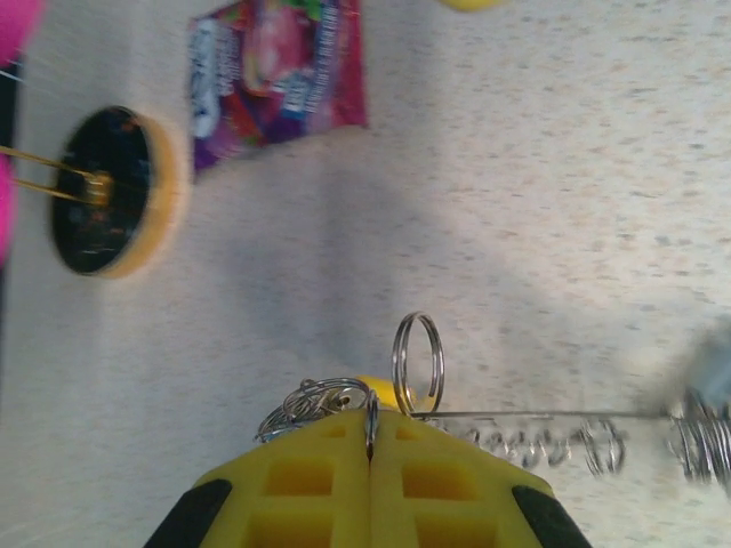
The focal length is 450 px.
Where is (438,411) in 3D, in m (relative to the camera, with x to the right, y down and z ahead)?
(0.042, 0.080, 0.257)

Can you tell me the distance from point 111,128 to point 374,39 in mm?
249

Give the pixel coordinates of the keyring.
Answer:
(548, 414)

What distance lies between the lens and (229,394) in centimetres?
32.8

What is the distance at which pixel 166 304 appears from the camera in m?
0.367

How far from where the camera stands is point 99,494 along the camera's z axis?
1.251 feet

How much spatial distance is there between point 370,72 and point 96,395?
36.1cm

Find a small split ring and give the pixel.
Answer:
(419, 363)

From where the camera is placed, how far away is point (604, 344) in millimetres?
224

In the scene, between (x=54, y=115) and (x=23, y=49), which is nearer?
(x=54, y=115)

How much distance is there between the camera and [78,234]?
39.7cm

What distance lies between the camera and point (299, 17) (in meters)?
0.296

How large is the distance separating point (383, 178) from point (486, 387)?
143mm

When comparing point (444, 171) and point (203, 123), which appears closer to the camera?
point (444, 171)

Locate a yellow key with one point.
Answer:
(383, 392)

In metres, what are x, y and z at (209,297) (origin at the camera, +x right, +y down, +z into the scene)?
(-0.122, 0.019, 0.347)

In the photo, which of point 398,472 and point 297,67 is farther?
point 297,67

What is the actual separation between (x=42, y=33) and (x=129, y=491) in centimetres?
50.3

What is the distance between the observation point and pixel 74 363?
16.33 inches

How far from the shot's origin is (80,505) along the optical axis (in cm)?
39.2
